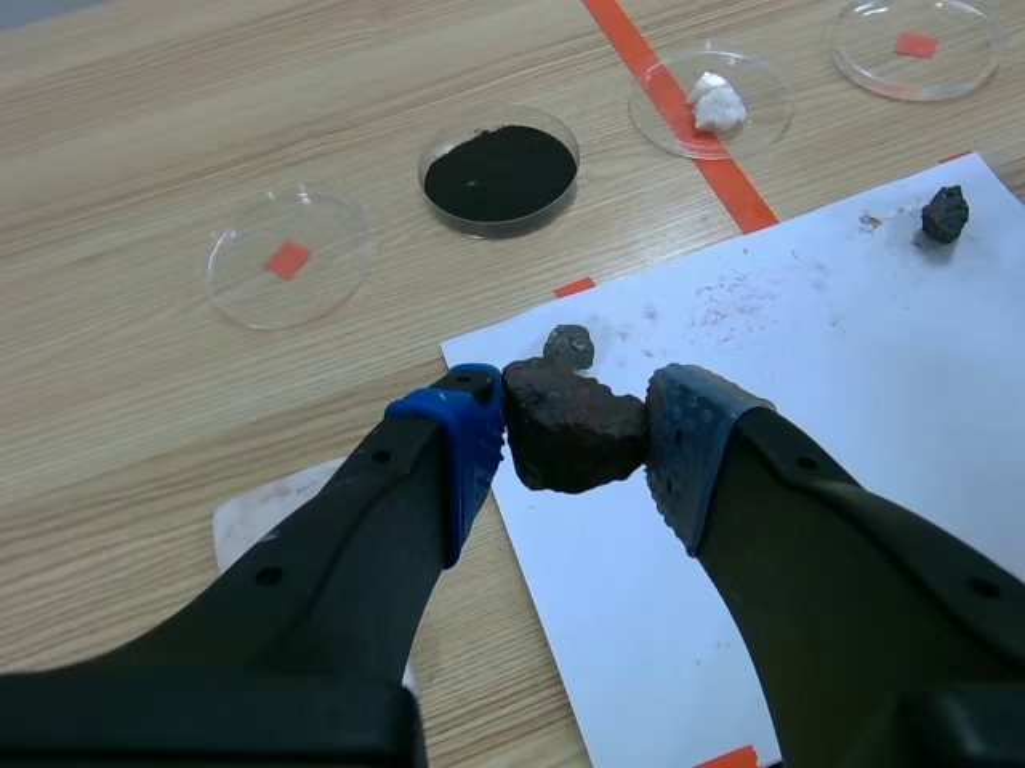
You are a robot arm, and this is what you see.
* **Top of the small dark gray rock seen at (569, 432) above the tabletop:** 137 millimeters
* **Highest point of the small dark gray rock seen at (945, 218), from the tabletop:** 19 millimeters
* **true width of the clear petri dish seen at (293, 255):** 92 millimeters
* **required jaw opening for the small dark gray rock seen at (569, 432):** 30 millimeters
